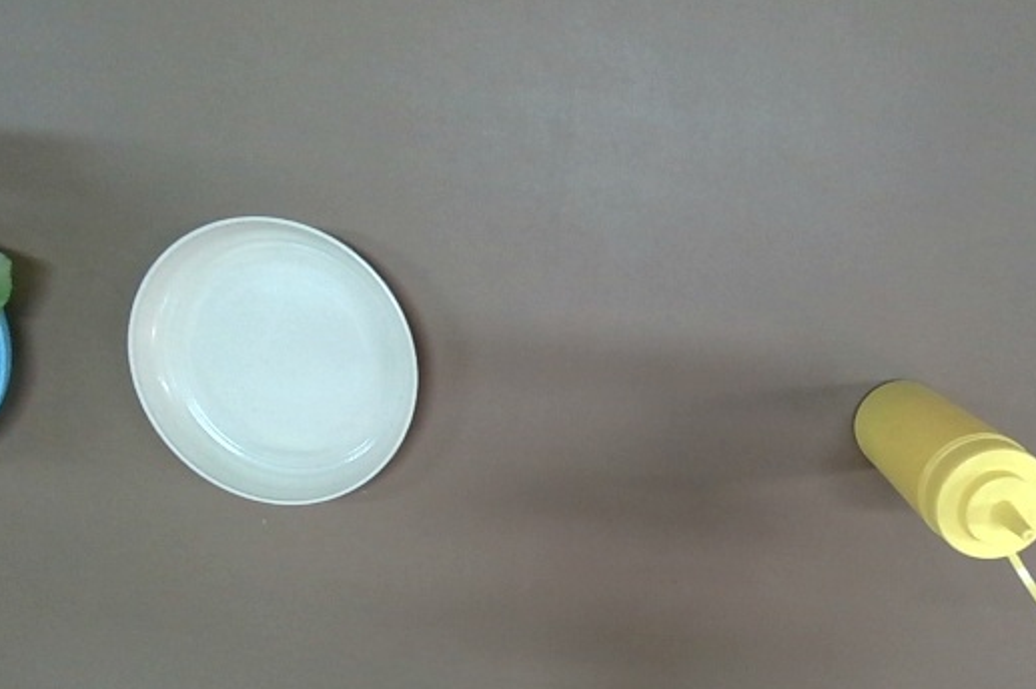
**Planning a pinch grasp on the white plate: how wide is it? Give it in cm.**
20.0

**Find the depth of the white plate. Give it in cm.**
54.9

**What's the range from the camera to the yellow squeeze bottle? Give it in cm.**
38.9

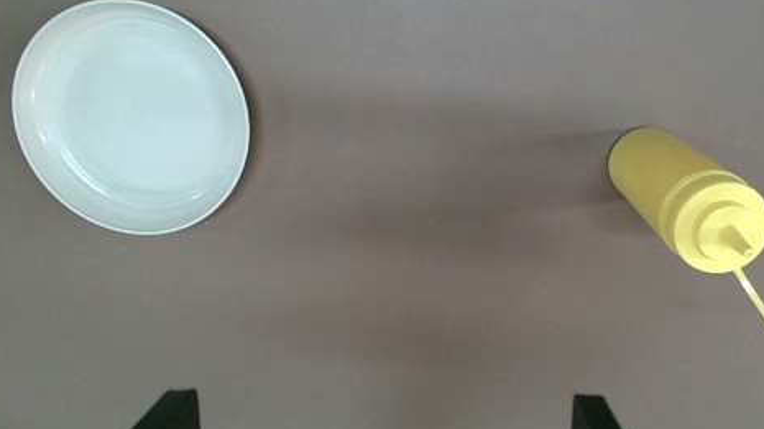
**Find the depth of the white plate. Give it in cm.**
54.6

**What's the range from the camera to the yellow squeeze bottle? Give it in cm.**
38.6

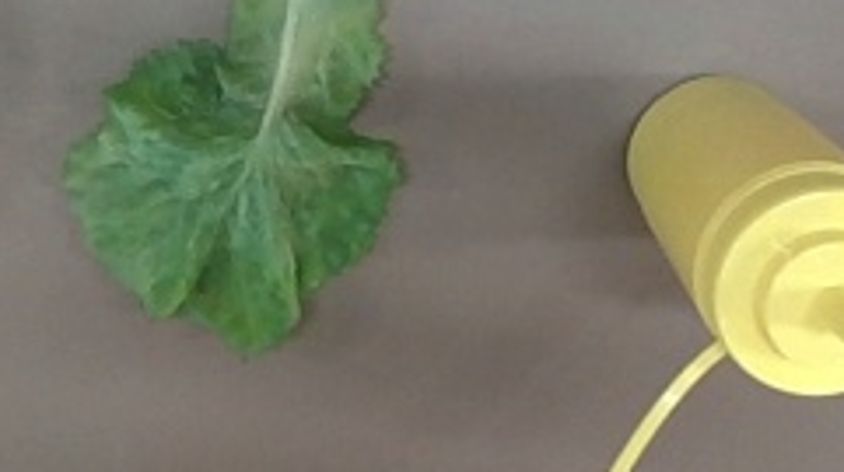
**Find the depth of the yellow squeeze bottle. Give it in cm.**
36.3

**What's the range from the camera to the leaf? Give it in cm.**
51.9

